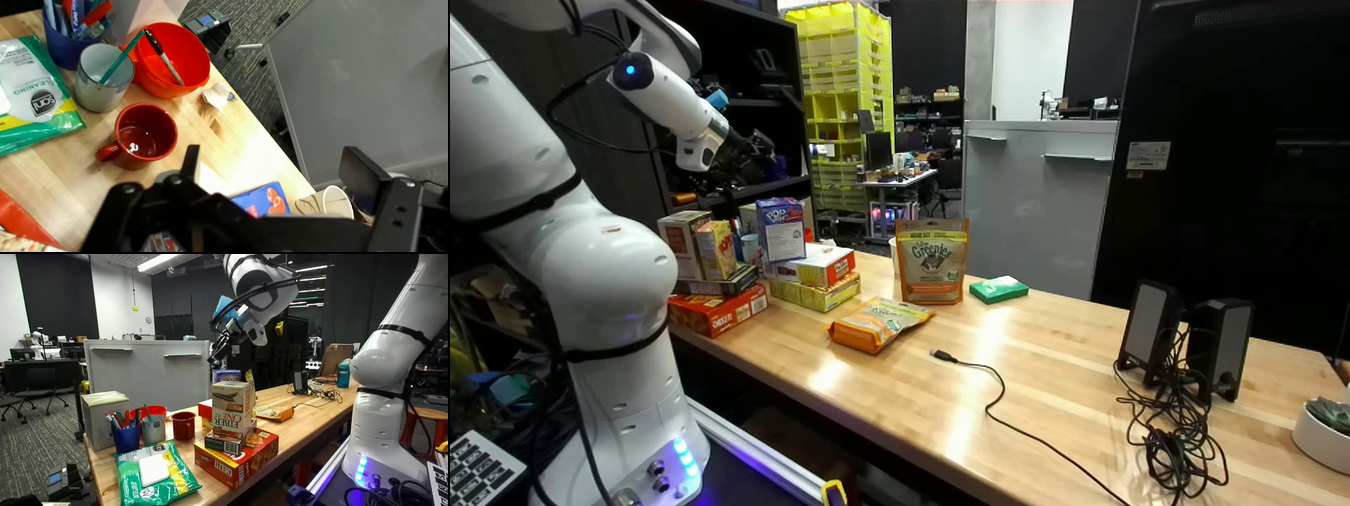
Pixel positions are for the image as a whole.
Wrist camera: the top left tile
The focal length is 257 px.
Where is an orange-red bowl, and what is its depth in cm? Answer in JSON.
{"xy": [196, 59], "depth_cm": 51.0}
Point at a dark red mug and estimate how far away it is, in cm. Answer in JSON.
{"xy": [144, 136], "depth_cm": 44.6}
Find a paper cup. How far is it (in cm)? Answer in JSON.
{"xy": [337, 202], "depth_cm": 53.9}
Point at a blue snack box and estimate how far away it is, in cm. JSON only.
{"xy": [260, 199], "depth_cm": 21.8}
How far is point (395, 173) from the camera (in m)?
1.225
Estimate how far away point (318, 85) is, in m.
1.690
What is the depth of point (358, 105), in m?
1.450
